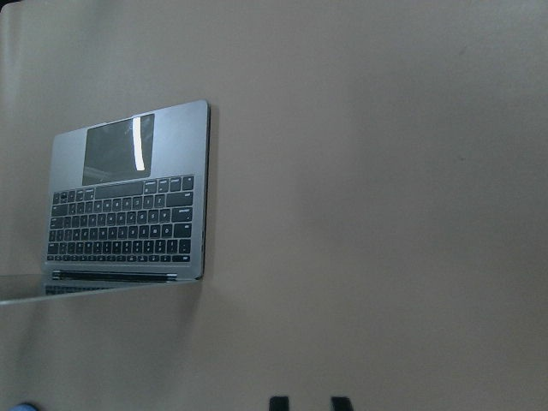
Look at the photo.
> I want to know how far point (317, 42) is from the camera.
41.8 centimeters
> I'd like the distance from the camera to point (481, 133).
32.7 centimeters
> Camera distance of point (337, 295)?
36.6 centimeters
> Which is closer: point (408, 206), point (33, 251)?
Point (408, 206)
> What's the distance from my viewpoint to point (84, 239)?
54.1 centimeters
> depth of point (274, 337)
39.0 centimeters
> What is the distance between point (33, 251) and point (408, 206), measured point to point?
56.4 centimeters
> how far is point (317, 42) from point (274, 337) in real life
30.8 centimeters
